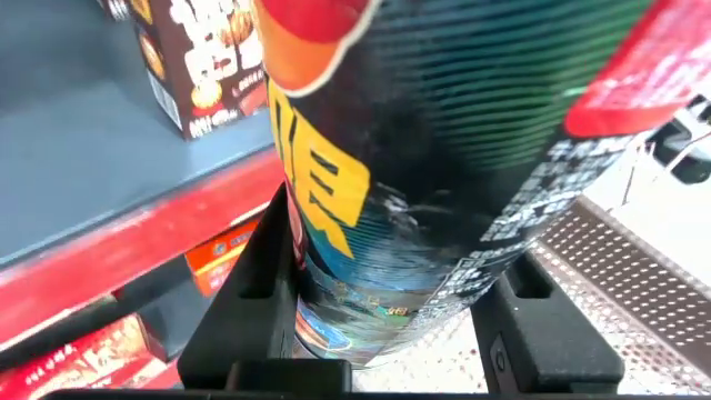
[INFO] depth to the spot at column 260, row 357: 7 cm.
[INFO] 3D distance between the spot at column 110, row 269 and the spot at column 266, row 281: 22 cm.
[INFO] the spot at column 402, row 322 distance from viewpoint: 9 cm.
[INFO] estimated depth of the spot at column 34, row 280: 23 cm.
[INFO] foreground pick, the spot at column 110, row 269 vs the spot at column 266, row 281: The spot at column 266, row 281.
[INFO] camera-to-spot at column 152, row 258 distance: 26 cm.
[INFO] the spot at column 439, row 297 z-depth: 8 cm.
